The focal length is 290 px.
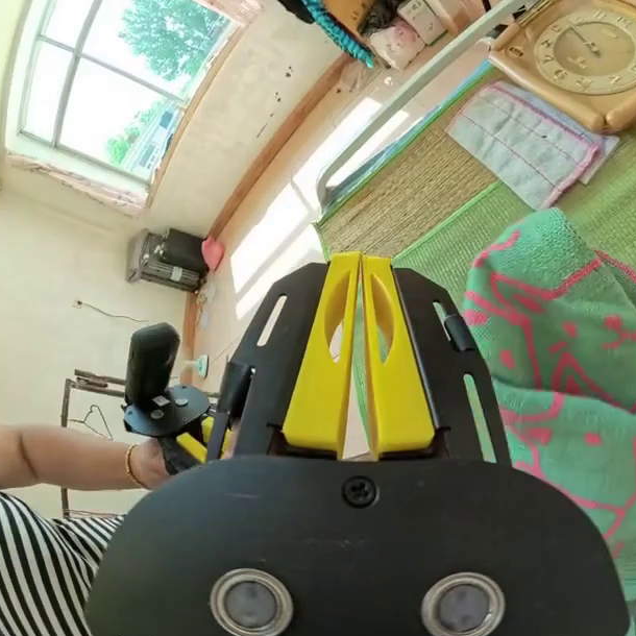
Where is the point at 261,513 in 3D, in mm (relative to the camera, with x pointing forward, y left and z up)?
(48, 11, -36)

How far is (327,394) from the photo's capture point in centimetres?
7.3

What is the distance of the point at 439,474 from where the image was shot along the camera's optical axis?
0.164 feet

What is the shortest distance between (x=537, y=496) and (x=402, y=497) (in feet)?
0.091

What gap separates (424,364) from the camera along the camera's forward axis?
0.247ft

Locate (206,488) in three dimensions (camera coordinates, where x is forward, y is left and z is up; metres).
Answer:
(0.051, 0.022, -0.034)

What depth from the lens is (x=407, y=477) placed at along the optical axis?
0.051 m

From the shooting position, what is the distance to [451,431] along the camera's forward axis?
6.2 cm

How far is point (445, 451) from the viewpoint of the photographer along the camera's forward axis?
0.197 feet

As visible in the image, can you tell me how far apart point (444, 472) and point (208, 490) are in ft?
0.149

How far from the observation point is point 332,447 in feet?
0.211

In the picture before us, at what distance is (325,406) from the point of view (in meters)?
0.071

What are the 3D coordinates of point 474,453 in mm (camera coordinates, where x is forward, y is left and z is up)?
(57, -34, -32)

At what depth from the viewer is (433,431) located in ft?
0.207
